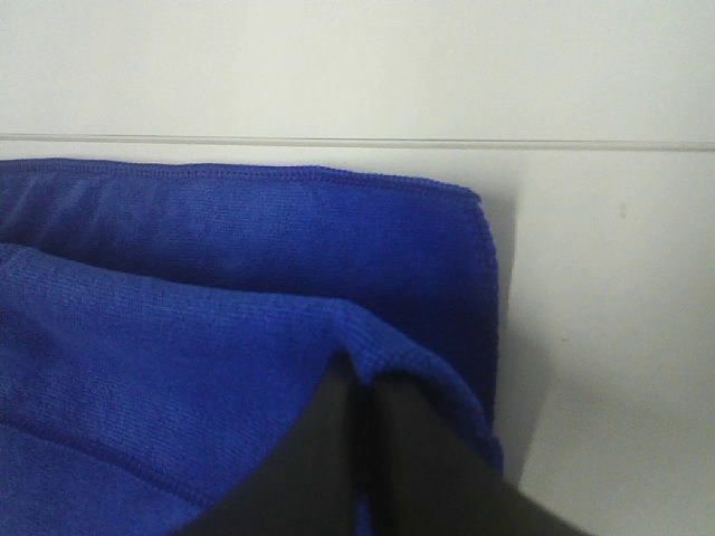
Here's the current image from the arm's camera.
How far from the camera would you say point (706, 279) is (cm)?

That's 14 cm.

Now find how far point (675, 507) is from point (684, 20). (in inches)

Close to 5 in.

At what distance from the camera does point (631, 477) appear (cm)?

Roughly 14 cm.

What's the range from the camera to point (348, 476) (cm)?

Point (348, 476) sits about 7 cm away.

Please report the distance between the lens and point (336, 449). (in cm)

Point (336, 449) sits about 8 cm away.

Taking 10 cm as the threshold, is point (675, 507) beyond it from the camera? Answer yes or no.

yes

